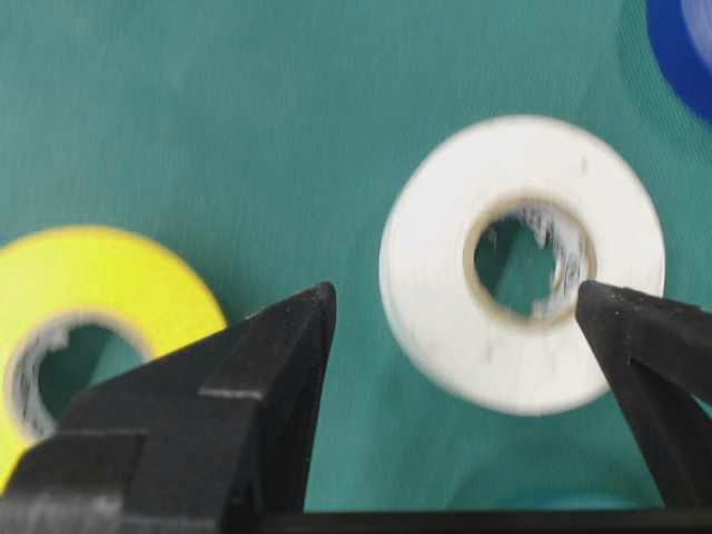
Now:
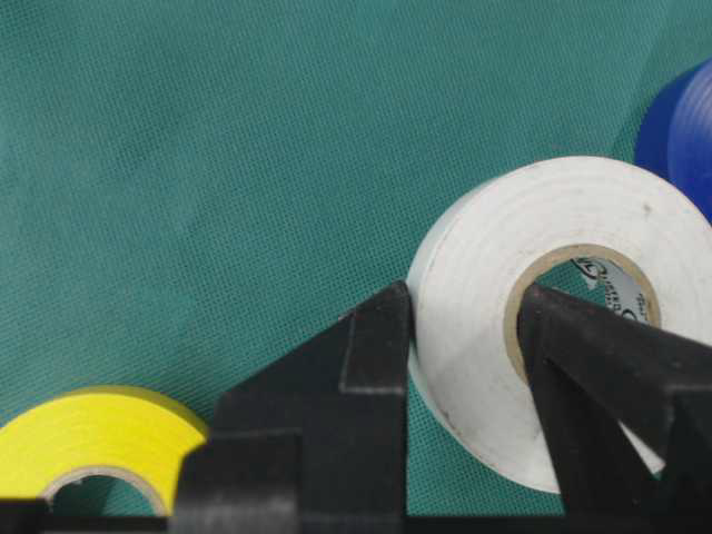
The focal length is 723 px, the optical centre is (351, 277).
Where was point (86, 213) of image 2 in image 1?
[80, 62]
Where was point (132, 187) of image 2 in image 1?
[128, 37]
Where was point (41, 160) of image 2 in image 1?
[35, 9]
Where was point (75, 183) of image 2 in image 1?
[69, 32]
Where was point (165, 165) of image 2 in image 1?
[162, 16]
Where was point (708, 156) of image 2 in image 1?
out of view
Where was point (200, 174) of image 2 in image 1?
[199, 25]
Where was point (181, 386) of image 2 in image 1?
[176, 243]
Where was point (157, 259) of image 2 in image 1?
[152, 111]
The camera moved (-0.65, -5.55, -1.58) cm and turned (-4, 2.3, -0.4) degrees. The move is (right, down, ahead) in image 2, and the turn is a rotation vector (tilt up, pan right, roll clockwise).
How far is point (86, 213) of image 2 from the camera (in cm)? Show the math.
In image 1: (80, 62)
Lens distortion: small
Corrected for the turn = (80, 62) rotated by (4, -2.3, 0.4) degrees = (41, 0)
Shift in y = 0 - 213 = -213 px
Pixels from centre = 0 - 277 = -277 px
Depth = (focal length × move down - pixels from centre × move ahead) / shift = (723 × (-5.55) - (-277) × (-1.58)) / (-213) = (-4012.65 - 437.66) / (-213) = -4450.31 / (-213) = 20.9 cm
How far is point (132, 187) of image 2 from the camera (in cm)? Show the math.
In image 1: (128, 37)
Lens distortion: small
Corrected for the turn = (128, 37) rotated by (4, -2.3, 0.4) degrees = (91, -26)
Shift in y = -26 - 187 = -213 px
Pixels from centre = -26 - 277 = -303 px
Depth = (focal length × move down - pixels from centre × move ahead) / shift = (723 × (-5.55) - (-303) × (-1.58)) / (-213) = (-4012.65 - 478.74) / (-213) = -4491.39 / (-213) = 21.1 cm
